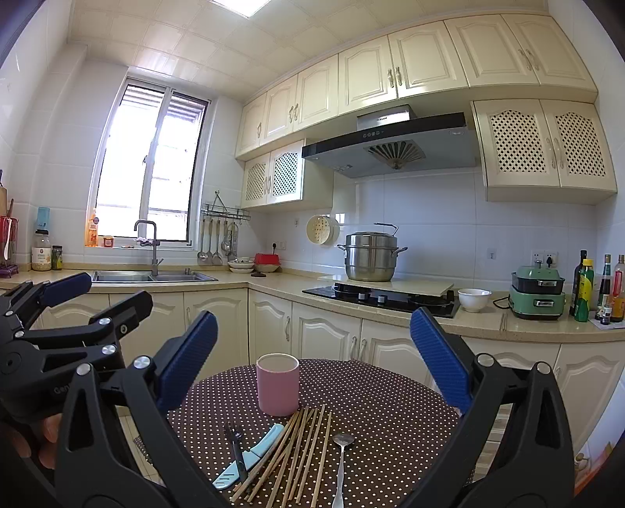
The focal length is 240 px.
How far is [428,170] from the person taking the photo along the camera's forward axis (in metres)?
1.275

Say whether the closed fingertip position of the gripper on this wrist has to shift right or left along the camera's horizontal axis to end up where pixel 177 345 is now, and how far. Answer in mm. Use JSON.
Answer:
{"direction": "left", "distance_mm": 55}

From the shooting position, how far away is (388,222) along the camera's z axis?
4.768 feet

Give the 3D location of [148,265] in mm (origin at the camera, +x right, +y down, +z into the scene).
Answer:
(-1152, 161, 1397)

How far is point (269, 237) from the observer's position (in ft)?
7.149

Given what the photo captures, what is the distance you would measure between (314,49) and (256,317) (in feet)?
5.899

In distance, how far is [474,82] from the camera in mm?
698

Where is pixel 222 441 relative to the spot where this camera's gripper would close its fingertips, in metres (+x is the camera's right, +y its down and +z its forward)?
(-0.154, 0.297, 0.151)

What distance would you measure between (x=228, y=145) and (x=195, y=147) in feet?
0.937

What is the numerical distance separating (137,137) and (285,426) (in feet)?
6.624

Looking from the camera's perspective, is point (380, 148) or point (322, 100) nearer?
point (380, 148)

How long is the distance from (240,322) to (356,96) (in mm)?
1491

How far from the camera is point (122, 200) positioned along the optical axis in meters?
1.337

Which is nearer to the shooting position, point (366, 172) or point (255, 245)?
point (366, 172)

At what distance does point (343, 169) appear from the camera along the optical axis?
58.89 inches

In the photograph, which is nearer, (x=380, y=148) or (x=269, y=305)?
(x=380, y=148)

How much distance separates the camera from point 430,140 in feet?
3.008

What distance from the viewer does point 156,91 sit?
1408 mm

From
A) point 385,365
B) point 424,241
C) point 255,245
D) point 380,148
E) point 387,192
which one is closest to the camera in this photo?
point 385,365

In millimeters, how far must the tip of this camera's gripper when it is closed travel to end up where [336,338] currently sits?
963

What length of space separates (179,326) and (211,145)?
1.414 m

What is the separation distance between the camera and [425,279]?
1.275 metres

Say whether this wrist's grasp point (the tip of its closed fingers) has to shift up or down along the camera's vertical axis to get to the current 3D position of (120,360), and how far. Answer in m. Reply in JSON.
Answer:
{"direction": "down", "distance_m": 0.025}

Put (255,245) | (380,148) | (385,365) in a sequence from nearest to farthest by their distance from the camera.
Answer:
(385,365) < (380,148) < (255,245)

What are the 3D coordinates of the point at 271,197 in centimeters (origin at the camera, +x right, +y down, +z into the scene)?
(-30.7, -33.1, 173.4)

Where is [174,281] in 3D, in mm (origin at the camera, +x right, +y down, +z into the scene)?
(-769, 215, 1163)

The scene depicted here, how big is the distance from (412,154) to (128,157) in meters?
1.930
